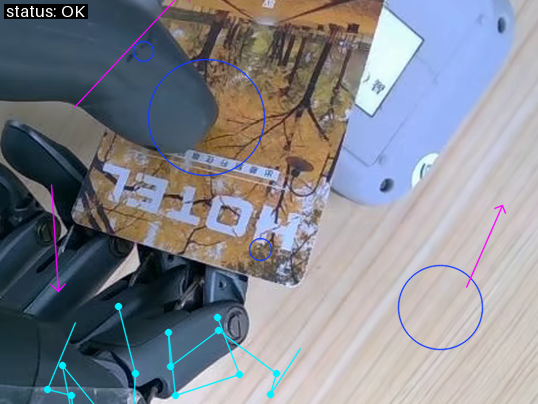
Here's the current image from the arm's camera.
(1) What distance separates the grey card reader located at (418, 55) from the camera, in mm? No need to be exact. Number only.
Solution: 185
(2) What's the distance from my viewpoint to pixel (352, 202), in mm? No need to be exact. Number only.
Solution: 215
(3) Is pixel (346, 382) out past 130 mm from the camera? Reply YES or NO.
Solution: YES.
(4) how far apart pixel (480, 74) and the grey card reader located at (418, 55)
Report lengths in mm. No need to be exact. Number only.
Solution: 27
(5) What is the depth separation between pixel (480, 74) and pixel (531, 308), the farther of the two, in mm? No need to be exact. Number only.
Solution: 55
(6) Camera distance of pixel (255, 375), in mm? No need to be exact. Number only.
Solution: 217
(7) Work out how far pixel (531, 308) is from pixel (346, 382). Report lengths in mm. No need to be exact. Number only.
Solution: 91
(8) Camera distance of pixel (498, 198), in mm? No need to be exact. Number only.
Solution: 236
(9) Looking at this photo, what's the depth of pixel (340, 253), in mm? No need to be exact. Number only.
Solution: 218
